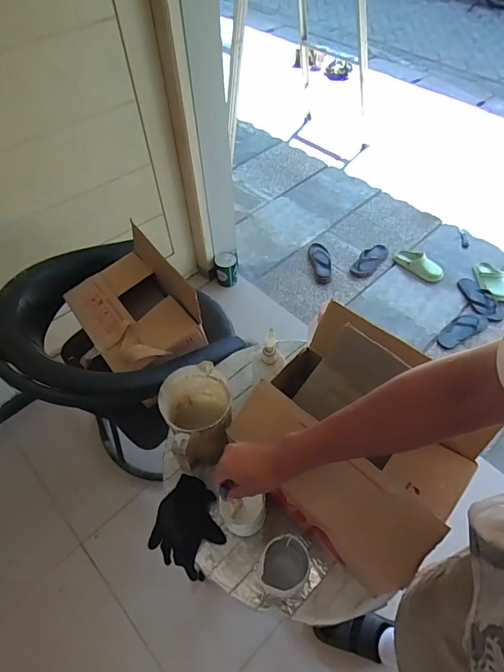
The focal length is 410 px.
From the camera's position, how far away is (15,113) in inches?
44.39

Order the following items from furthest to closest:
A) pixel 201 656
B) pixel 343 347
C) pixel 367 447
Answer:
pixel 201 656 → pixel 343 347 → pixel 367 447

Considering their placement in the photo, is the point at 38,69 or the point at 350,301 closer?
the point at 38,69

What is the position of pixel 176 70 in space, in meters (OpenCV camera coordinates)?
(-0.261, -0.918, 1.409)

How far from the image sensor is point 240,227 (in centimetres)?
235.7

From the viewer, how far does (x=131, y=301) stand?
3.771ft

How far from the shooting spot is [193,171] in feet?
5.776

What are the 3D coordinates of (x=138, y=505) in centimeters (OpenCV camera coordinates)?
(-39.0, 58.5, 140.3)

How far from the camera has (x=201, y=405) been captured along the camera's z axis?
884 mm

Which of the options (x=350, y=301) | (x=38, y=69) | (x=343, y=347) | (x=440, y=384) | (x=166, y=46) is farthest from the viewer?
(x=350, y=301)

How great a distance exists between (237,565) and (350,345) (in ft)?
1.535

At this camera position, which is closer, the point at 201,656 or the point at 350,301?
the point at 201,656

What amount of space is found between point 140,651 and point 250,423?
1.168 meters

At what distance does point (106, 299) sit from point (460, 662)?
1.063m

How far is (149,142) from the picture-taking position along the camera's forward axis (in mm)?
1498

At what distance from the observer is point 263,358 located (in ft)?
2.783

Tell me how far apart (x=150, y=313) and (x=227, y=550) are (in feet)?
1.978

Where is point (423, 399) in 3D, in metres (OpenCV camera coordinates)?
(0.188, 0.070, 0.447)

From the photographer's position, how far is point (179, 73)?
1429 mm

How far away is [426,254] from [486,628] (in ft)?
6.620

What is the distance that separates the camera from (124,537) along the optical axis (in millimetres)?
1355

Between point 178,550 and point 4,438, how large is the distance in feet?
3.859

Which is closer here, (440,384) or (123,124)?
(440,384)
